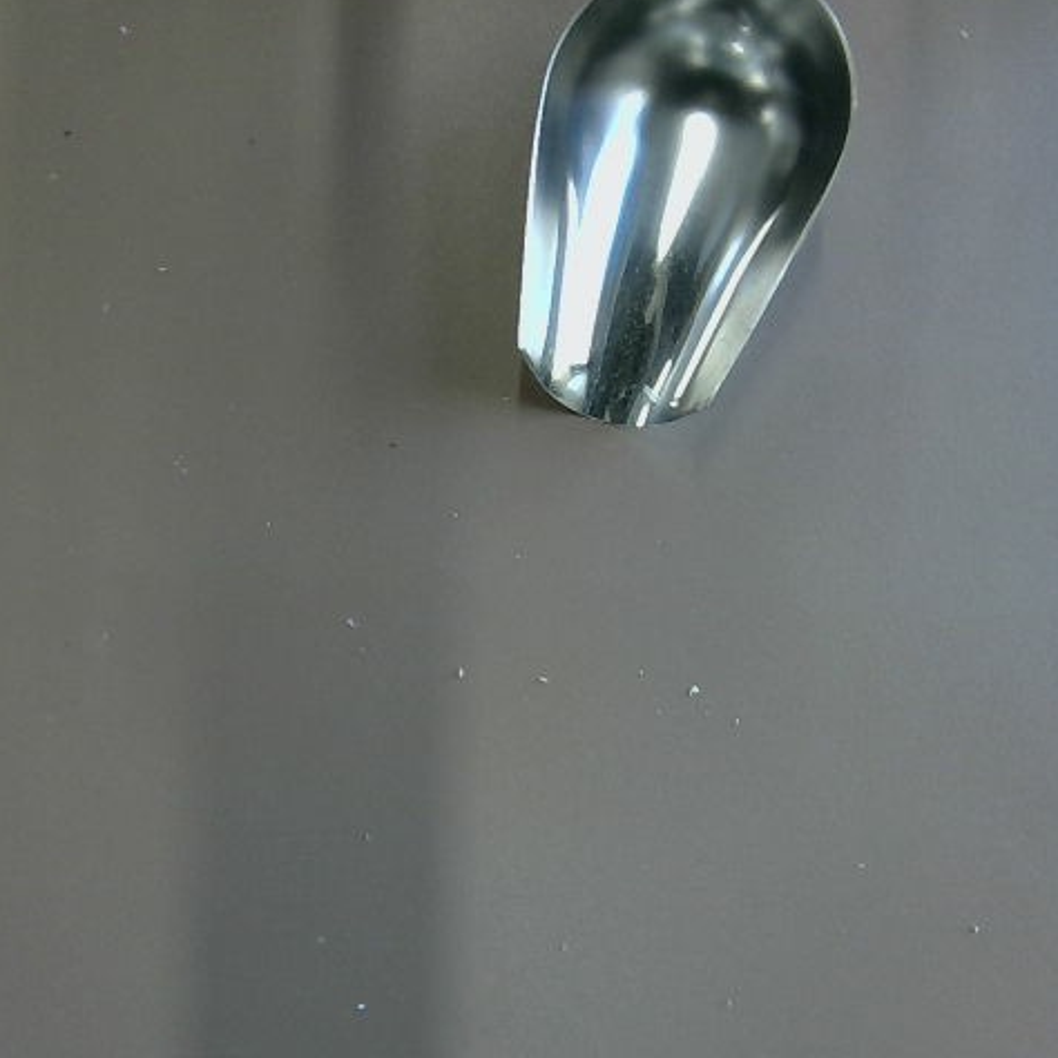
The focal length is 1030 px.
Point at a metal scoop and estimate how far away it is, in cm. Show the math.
Pixel: (695, 108)
Edge pixels: (532, 181), (811, 218)
Apparent size = sqrt((811 - 532)**2 + (218 - 181)**2) = 281 px
Real size ~ 9.0 cm
Distance from the camera = focal length * real size / apparent size = 1030 * 9.0 / 281 = 33.0 cm
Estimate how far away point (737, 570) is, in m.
0.356
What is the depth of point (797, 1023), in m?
0.350
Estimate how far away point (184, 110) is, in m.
0.377
